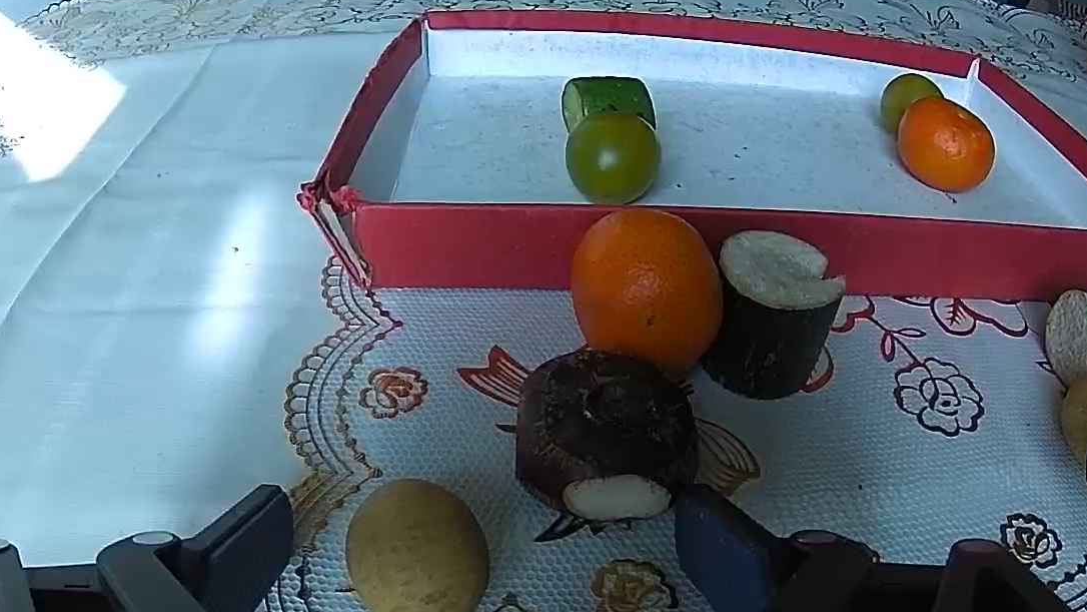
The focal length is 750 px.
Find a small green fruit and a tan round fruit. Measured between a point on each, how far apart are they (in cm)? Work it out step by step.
Small green fruit: at (910, 99), depth ≈ 29.3 cm
Tan round fruit: at (419, 568), depth ≈ 13.1 cm
Difference across the image ≈ 25.2 cm
Depth difference = 29.3 − 13.1 = 16.2 cm
Distance = √(difference across the image² + depth difference²) = √(25.2² + 16.2²) = 30.0 cm
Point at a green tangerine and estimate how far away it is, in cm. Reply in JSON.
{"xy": [612, 157], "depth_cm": 24.6}
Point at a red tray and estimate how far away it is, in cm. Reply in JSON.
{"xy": [761, 220], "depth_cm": 19.7}
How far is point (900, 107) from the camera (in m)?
0.297
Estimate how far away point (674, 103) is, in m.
0.338
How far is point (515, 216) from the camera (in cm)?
20.1
